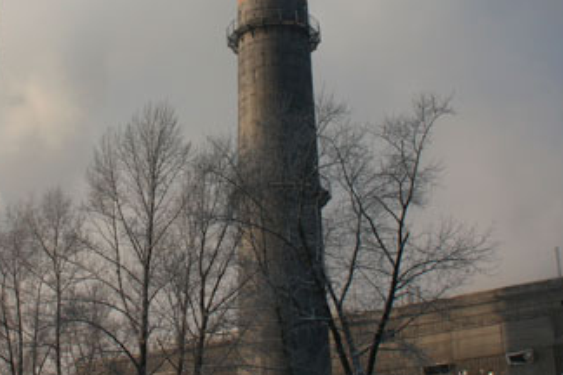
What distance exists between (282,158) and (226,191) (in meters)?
3.51

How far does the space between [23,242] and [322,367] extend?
9.38m

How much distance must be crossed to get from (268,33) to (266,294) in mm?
11292

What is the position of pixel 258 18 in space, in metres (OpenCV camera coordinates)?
(-0.82, -5.87, 33.53)

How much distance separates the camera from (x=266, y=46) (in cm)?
3326

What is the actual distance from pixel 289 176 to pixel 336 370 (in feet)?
50.6

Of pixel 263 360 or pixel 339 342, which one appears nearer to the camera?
pixel 339 342

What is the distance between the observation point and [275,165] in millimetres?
27780

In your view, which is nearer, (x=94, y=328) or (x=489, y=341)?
(x=94, y=328)

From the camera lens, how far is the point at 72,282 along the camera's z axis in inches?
1043

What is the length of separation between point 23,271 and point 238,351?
21.5 ft

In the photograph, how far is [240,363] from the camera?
81.7 ft

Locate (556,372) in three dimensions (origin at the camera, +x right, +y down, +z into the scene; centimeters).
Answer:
(998, 669, 3736)

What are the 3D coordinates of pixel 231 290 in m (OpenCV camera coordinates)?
(-1.28, 2.61, 25.12)

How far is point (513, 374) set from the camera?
125 feet

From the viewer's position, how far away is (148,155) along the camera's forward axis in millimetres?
26416

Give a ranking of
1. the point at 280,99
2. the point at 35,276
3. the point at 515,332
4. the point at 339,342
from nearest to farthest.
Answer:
the point at 339,342
the point at 35,276
the point at 280,99
the point at 515,332

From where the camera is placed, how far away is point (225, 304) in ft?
81.6

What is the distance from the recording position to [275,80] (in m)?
32.9

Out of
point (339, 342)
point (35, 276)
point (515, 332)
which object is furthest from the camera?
point (515, 332)

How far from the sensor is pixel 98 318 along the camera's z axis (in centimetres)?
2521

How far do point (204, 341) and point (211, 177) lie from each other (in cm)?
446

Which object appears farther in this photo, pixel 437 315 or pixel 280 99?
pixel 437 315
